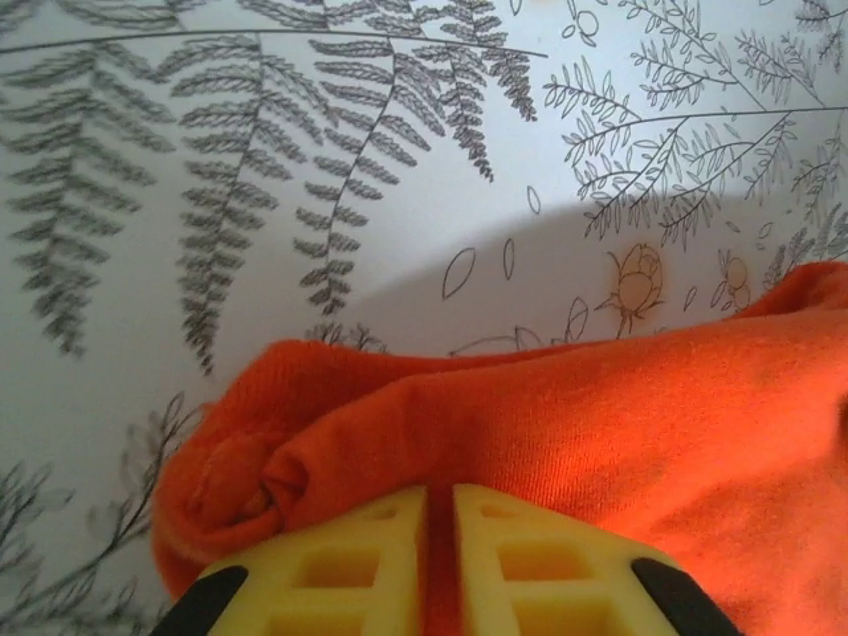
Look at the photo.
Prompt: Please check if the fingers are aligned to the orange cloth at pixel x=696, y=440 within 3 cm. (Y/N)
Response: N

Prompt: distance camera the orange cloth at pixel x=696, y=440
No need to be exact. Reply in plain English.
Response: In camera coordinates, the orange cloth at pixel x=696, y=440 has a depth of 11 cm.

